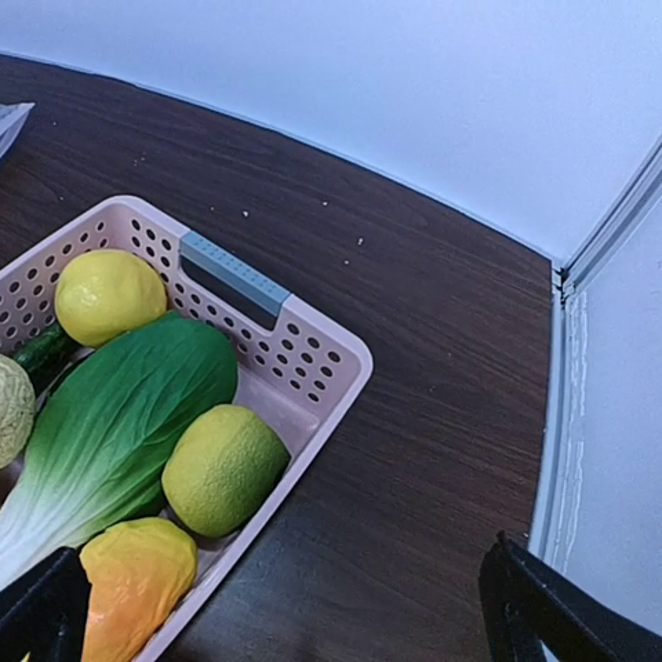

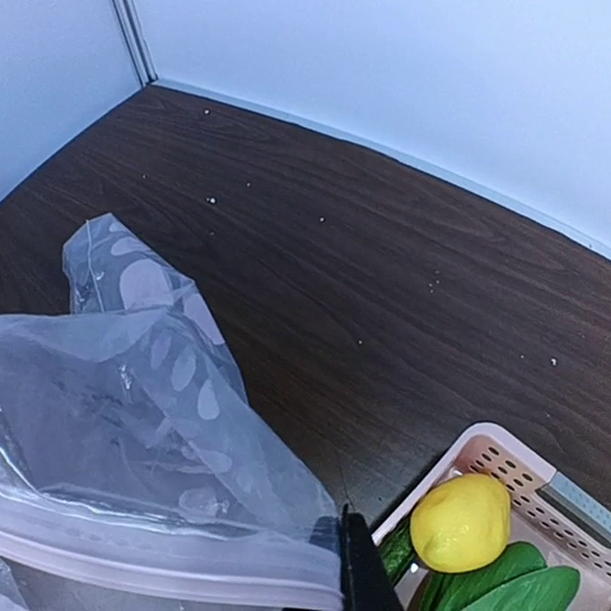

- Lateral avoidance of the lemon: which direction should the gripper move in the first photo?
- right
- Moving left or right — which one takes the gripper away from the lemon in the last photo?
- left
